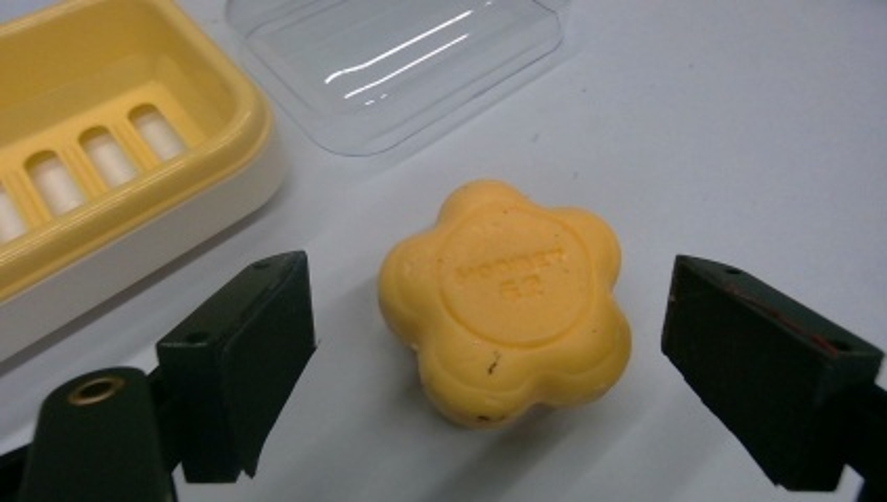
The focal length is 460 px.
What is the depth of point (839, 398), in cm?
6.1
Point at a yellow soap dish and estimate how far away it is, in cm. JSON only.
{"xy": [137, 120], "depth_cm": 16.4}
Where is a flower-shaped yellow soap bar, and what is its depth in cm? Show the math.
Pixel: (496, 283)
Opposite edges: (391, 328), (617, 268)
Span in pixels = √((617 − 391)² + (328 − 268)²) = 234 px
Actual span ≈ 5.9 cm
Distance from the camera = focal length × actual span / span in pixels = 460 × 5.9 / 234 = 11.6 cm
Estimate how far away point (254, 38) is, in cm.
19.8
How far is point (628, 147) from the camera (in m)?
0.17
